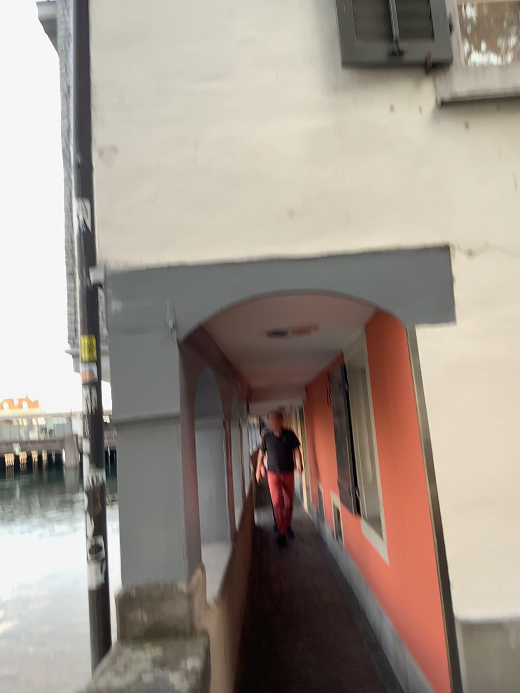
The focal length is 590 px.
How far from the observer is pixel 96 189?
2.87m

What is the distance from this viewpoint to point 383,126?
2848 mm

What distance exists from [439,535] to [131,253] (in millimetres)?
1907

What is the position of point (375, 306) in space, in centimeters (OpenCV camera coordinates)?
(55, -19, 284)

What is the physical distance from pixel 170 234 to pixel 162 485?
118 cm

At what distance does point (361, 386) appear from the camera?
4.75 meters

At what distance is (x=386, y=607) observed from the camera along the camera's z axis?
3588 millimetres

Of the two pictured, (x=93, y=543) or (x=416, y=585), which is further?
(x=416, y=585)

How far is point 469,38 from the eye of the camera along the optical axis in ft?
10.5

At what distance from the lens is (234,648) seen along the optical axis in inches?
131

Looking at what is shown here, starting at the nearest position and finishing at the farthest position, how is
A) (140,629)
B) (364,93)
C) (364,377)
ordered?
(140,629)
(364,93)
(364,377)

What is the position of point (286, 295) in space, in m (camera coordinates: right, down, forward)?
(0.13, -0.25, 2.83)

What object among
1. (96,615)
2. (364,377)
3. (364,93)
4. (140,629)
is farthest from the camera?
(364,377)

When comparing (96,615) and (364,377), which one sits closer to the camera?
(96,615)

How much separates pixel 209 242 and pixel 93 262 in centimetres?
57

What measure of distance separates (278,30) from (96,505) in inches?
97.2

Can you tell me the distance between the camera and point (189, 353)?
316cm

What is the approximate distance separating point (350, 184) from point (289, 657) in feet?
10.1

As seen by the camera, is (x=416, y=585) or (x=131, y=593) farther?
(x=416, y=585)

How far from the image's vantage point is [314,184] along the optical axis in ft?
9.30

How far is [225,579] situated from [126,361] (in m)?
1.69

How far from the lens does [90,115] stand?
9.56 ft

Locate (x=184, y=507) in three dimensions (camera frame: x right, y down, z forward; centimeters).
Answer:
(-35, 74, 272)
